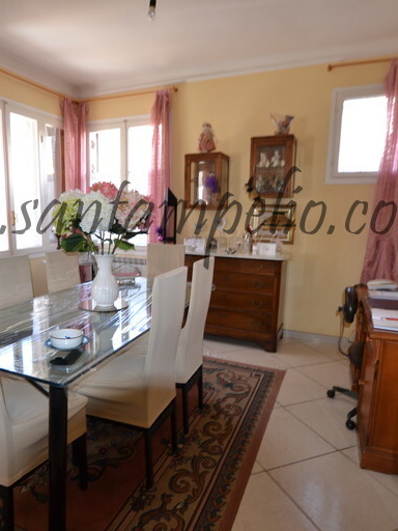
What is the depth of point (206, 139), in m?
3.358
